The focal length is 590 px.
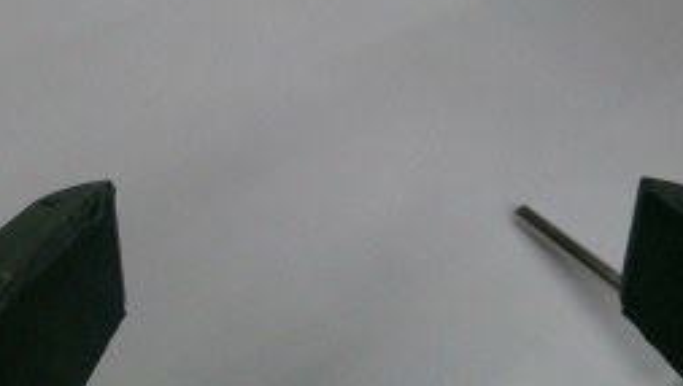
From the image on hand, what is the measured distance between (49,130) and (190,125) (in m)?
0.049

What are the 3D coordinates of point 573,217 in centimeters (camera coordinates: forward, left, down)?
(19.6, -7.5, 0.8)

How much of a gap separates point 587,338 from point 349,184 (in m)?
0.084

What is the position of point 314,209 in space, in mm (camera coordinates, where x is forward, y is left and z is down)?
(190, 9, 5)

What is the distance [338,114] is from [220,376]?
4.06 inches

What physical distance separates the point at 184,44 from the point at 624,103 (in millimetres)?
175

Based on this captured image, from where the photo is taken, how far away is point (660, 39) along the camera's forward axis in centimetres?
25.6

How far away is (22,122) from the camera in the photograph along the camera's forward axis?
0.202m

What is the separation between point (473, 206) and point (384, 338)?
56 millimetres

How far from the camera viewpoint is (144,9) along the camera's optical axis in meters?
0.244

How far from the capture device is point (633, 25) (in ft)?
0.855

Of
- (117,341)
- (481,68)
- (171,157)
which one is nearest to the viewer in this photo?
(117,341)

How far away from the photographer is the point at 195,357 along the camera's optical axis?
0.159 m

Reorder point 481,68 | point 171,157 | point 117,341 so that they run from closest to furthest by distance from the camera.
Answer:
1. point 117,341
2. point 171,157
3. point 481,68

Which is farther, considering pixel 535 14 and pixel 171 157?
pixel 535 14

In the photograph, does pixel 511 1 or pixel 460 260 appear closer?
pixel 460 260

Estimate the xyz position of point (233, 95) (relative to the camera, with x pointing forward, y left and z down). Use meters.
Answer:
(0.218, 0.041, -0.037)

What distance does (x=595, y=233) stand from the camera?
7.58 inches

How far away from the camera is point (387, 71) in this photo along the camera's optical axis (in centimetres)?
23.2

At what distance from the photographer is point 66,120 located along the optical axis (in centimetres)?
20.5

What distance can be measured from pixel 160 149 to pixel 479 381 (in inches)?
4.94

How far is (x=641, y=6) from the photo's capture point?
0.269 meters
